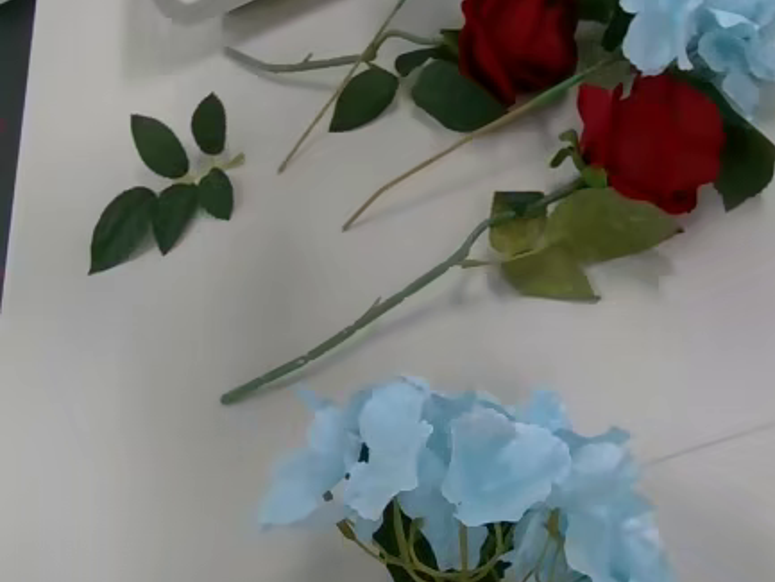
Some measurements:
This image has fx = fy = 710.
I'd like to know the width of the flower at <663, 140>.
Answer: about 6.6cm
